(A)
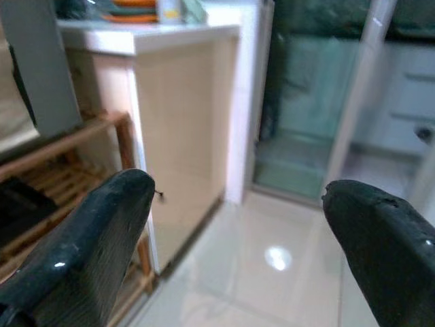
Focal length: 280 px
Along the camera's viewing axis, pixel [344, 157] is 109 cm out.
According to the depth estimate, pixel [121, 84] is 60 cm from the camera.
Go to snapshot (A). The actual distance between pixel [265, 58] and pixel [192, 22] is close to 30 cm.
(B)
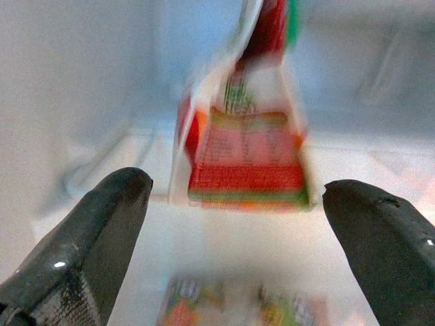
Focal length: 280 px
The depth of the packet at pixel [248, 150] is 11 cm.
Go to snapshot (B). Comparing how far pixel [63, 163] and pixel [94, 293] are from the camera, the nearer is pixel [94, 293].
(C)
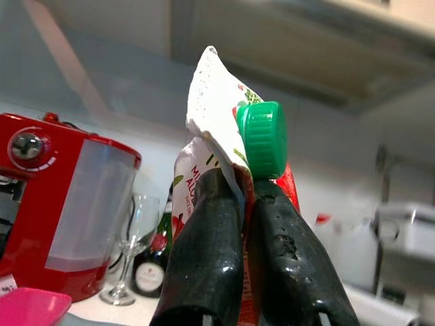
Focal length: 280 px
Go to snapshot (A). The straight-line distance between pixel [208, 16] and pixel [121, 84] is 49 cm.
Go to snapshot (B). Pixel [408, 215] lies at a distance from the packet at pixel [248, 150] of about 6 cm.
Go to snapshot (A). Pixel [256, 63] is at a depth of 98 cm.
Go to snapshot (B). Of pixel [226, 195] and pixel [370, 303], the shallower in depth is pixel [370, 303].
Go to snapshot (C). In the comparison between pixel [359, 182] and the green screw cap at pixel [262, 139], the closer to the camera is the green screw cap at pixel [262, 139].
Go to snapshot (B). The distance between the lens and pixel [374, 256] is 7 cm.
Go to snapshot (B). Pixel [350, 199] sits 9 cm from the camera.
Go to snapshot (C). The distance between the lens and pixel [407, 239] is 62 cm.
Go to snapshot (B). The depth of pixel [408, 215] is 7 cm.
